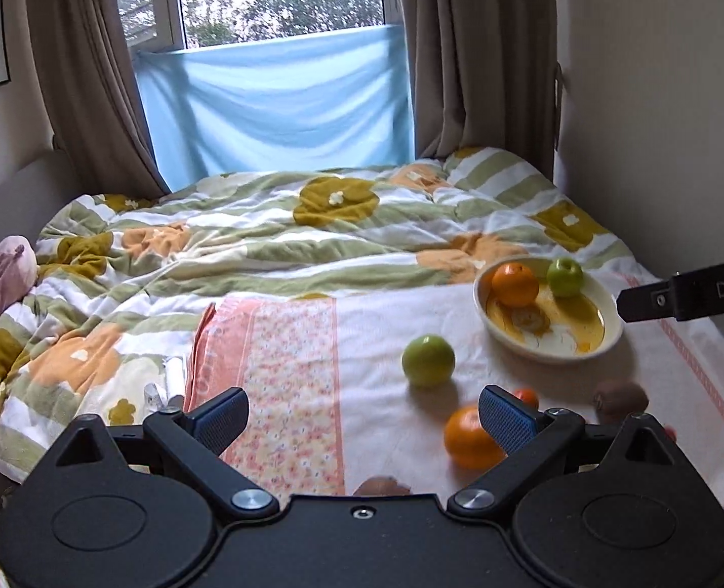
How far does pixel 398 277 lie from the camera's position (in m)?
0.819

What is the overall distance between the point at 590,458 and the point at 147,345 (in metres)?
0.849

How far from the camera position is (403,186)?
1056 millimetres

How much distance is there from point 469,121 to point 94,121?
58.61 inches

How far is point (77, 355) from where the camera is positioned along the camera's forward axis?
2.204 feet

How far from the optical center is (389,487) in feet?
0.851

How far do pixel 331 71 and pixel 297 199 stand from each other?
0.678 metres

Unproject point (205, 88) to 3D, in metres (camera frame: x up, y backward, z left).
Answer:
(0.880, -1.338, 0.665)

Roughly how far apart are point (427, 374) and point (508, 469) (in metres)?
0.294

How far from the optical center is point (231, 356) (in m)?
0.435

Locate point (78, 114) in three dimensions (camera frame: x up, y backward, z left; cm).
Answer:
(76.3, -110.7, 117.8)

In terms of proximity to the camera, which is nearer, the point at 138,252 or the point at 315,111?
the point at 138,252

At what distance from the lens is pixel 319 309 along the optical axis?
49.4 centimetres

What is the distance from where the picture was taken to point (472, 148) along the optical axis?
1264mm

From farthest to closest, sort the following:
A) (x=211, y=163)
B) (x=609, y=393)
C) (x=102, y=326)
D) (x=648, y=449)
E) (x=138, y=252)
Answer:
1. (x=211, y=163)
2. (x=138, y=252)
3. (x=102, y=326)
4. (x=609, y=393)
5. (x=648, y=449)

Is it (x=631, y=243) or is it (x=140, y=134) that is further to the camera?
(x=140, y=134)

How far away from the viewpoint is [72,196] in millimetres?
1210

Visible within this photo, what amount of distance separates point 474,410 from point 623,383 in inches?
6.68

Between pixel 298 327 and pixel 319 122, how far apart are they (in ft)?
4.227

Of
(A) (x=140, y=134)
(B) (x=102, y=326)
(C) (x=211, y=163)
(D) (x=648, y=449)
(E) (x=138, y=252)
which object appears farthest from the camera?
(C) (x=211, y=163)

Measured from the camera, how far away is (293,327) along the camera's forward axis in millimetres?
470

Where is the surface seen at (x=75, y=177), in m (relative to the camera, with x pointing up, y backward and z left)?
(0.520, -1.240, 1.251)

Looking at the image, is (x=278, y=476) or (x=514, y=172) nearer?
(x=278, y=476)
